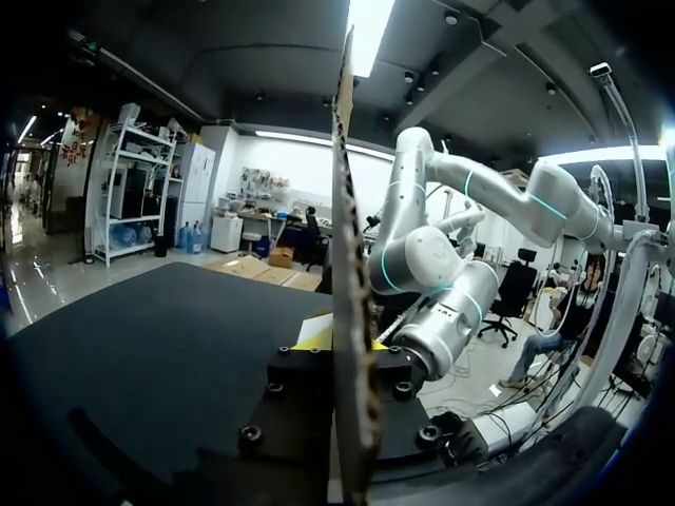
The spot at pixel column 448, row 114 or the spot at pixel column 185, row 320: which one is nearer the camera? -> The spot at pixel column 185, row 320
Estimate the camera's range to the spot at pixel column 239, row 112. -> 4.0 metres
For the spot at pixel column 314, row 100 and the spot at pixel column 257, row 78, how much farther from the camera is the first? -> 0.9 metres
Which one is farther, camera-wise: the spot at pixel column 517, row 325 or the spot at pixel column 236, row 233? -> The spot at pixel column 236, row 233
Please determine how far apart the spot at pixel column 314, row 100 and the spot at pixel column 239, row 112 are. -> 1.8 metres
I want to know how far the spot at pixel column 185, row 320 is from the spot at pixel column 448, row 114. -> 4.6 metres
